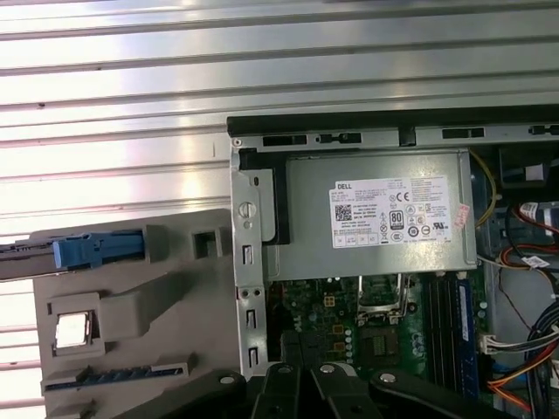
Question: Which of the spot at (230, 101) and the spot at (347, 135) is at the front, depth-wise?
Answer: The spot at (347, 135)

Question: Order the spot at (334, 162) and the spot at (357, 99) by distance to the camera: which is closest?
Answer: The spot at (334, 162)

Question: Give me the range from the camera to the spot at (244, 386).
Answer: 108 mm

Question: What's the distance between the spot at (357, 99) and the spot at (230, 101)?
Answer: 142 mm

Question: Based on this photo, what's the distance between the spot at (264, 34) and the spot at (334, 162)?
Answer: 243 mm

Question: Compute the depth of the spot at (264, 34) in camera coordinates.
Answer: 387 mm

